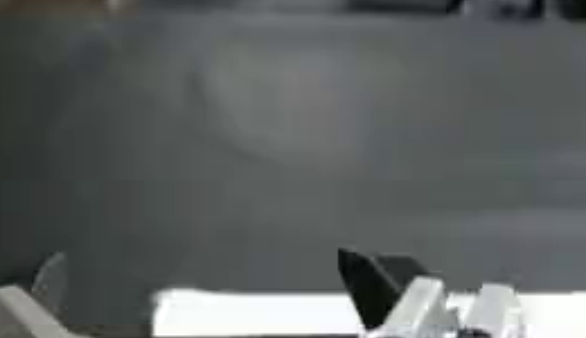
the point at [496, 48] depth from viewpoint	45 cm.
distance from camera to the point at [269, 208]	32 cm.
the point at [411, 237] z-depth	32 cm.
